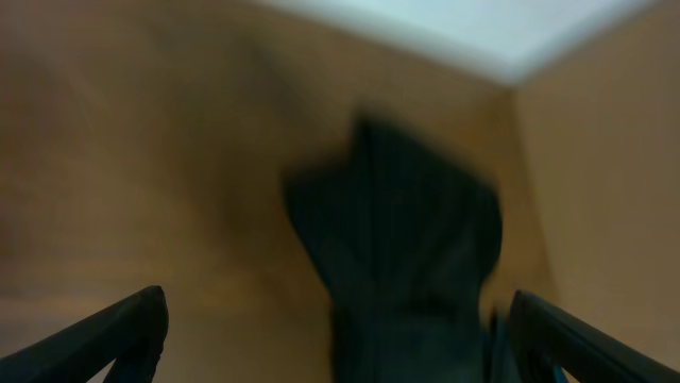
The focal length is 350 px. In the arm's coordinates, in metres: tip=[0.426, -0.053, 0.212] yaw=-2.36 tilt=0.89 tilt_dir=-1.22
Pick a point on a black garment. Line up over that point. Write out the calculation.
Black garment: at (395, 216)
Where the gripper would land: (212, 316)
Error right in the image ≈ 0.186 m
Error up in the image ≈ 0.110 m
Image right, in the arm's axes = (cos(yaw), sin(yaw)) = (cos(-2.36), sin(-2.36)) = (-0.710, -0.704)
Image up, in the arm's axes = (-sin(yaw), cos(yaw)) = (0.704, -0.710)
Move = error right · image right + error up · image up = 0.186 · (-0.710, -0.704) + 0.110 · (0.704, -0.710) = (-0.055, -0.209) m
Target = tip + move = (0.426, -0.053) + (-0.055, -0.209) = (0.371, -0.262) m
Distance to move = √((-0.055)² + (-0.209)²) = 0.216 m
Lined up already (within 0.02 m)? 0.216 ≥ 0.02, so no
